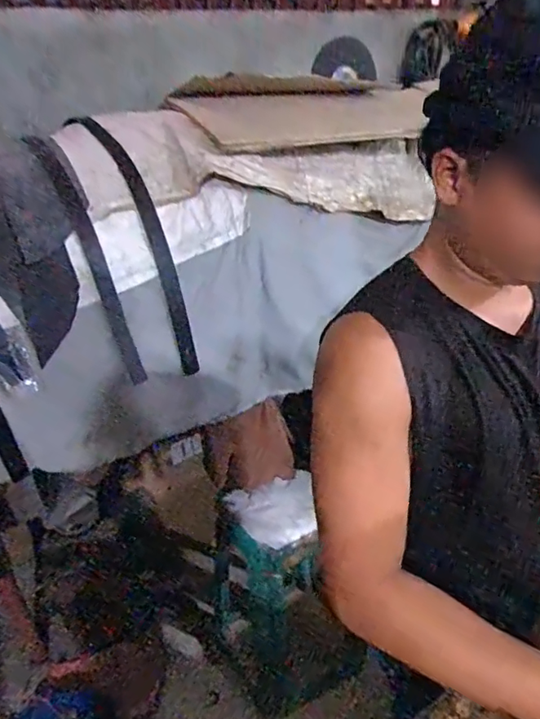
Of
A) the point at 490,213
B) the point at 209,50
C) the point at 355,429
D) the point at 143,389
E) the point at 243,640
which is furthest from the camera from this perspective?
the point at 209,50

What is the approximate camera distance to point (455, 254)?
59.5 centimetres

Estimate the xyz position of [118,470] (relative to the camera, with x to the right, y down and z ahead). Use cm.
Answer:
(-30.6, 22.5, 108.4)

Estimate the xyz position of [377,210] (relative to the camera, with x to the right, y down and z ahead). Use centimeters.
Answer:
(24.0, -33.3, 120.2)

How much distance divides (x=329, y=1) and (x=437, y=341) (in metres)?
1.693

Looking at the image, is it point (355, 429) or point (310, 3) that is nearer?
point (355, 429)

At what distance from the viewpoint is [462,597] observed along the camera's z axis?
22.81 inches

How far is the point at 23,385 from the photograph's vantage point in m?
0.855

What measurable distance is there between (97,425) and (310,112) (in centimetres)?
85.3

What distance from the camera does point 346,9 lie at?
6.074ft

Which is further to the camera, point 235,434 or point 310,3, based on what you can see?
point 310,3

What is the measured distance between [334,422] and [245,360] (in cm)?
59.2

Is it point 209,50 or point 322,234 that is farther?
point 209,50

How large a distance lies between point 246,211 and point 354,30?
1.318 m

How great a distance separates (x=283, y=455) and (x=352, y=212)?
23.69 inches

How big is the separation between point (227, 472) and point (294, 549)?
0.253 m

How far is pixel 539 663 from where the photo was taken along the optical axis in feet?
1.816

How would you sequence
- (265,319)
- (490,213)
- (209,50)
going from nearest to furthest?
(490,213) → (265,319) → (209,50)

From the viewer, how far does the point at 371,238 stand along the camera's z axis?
1.255 metres

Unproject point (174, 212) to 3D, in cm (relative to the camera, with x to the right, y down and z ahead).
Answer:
(-17.4, -26.8, 97.7)

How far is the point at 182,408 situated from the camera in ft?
3.638

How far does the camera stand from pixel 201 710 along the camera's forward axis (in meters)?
1.468

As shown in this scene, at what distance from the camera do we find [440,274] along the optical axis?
60.2cm
